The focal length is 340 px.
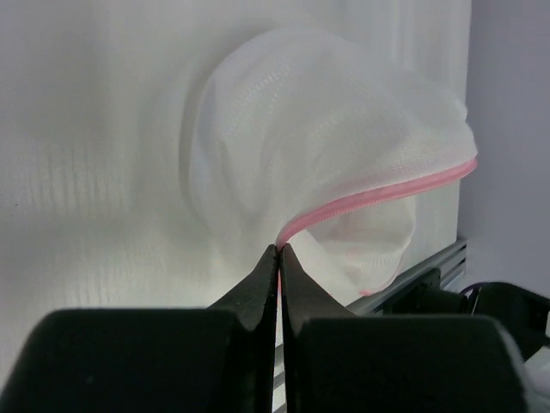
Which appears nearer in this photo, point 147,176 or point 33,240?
point 33,240

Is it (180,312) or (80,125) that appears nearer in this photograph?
(180,312)

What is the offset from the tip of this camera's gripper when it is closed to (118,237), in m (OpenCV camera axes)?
(-0.078, -0.004, 0.016)

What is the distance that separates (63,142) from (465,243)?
2.474ft

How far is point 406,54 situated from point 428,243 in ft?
0.941

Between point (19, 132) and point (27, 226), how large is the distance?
3.8cm

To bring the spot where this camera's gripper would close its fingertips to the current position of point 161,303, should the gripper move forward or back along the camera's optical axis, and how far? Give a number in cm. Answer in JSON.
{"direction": "forward", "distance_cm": 3.7}

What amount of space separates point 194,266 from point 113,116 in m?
0.092

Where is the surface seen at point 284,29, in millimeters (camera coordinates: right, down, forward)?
(4, -127, 239)

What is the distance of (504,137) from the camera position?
63.9 centimetres

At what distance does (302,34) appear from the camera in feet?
0.809

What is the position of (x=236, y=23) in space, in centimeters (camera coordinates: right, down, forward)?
(-2.7, -11.5, 21.0)

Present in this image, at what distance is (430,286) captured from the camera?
0.507m

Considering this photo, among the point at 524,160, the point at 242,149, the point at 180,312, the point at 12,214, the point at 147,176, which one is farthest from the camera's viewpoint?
the point at 524,160

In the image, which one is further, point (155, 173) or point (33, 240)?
point (155, 173)

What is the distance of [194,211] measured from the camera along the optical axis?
0.197 meters

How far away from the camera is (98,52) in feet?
0.499

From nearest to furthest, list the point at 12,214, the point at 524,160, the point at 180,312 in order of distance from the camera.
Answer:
the point at 180,312 < the point at 12,214 < the point at 524,160

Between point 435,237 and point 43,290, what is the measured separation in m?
0.548

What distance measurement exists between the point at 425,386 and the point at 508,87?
765 mm

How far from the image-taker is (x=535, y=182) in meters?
0.620

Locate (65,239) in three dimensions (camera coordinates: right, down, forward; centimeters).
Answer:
(-9.5, 1.4, 14.9)

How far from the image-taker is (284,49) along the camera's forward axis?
225 millimetres

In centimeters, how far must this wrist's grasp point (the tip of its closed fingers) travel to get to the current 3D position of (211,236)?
7.1

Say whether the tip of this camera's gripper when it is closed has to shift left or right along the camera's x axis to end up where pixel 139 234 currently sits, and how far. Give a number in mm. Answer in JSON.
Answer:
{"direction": "left", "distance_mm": 70}

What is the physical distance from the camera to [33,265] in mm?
141

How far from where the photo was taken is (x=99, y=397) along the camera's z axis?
0.029 meters
